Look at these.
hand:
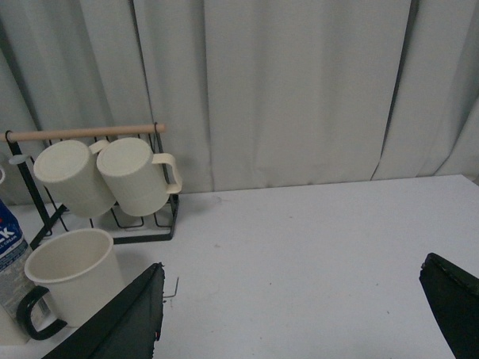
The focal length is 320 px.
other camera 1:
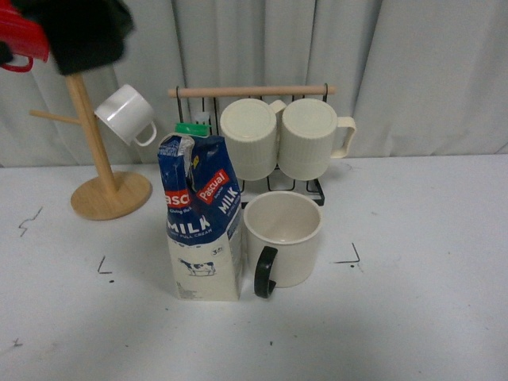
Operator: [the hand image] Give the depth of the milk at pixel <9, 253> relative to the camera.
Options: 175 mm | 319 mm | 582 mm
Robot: 319 mm
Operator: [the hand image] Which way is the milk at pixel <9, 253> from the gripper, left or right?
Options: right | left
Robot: left
